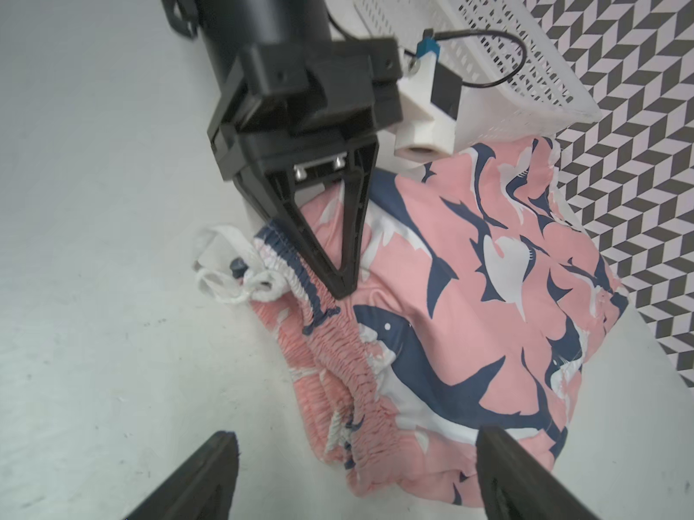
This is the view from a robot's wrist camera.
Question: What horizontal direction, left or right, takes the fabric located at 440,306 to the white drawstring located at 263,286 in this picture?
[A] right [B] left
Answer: B

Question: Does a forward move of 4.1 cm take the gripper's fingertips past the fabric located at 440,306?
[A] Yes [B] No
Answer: B

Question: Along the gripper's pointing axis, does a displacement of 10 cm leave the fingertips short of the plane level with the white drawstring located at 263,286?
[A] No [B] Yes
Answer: A

